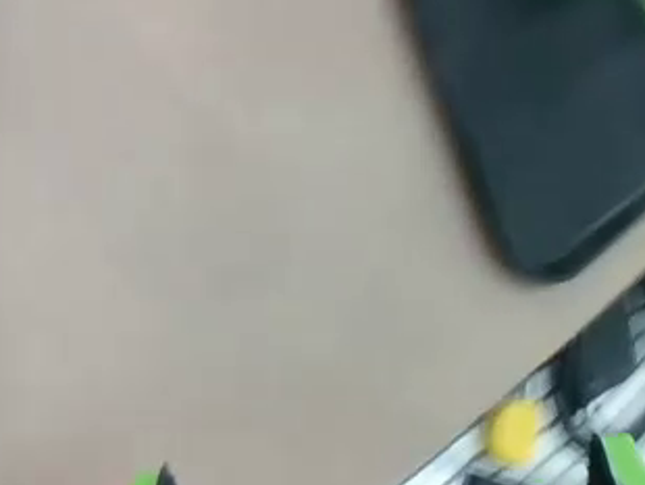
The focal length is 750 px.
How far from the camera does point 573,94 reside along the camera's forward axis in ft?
1.721

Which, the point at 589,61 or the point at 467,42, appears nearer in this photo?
the point at 467,42

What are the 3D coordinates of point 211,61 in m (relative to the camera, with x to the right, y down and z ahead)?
(-0.059, -0.093, 0.383)

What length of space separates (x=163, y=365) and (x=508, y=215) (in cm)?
24.5

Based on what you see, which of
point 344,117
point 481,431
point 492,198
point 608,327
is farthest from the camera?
point 608,327

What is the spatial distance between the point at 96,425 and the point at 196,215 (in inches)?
4.55

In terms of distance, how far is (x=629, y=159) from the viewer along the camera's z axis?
55.9 cm

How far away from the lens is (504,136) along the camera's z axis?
1.593ft

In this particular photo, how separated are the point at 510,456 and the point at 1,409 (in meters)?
0.479

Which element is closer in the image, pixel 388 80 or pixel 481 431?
pixel 388 80

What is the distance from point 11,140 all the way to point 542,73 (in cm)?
35.5

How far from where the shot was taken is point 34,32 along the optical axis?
335mm

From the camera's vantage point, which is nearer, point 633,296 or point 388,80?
point 388,80

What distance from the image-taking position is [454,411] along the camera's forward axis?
1.509 feet

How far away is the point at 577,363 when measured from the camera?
721mm

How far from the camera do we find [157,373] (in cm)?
36.4

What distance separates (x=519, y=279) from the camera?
493 mm

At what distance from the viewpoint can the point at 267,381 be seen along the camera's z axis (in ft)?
1.300

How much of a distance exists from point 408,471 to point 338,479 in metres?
0.050

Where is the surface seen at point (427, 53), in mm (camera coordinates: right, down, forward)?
(64, -118, 456)

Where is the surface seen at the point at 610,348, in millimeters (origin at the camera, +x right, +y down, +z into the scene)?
(300, 114, 747)

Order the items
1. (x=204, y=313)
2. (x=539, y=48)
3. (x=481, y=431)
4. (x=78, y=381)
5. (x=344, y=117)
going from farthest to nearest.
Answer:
(x=481, y=431)
(x=539, y=48)
(x=344, y=117)
(x=204, y=313)
(x=78, y=381)

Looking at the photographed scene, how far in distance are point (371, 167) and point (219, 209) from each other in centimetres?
9.8
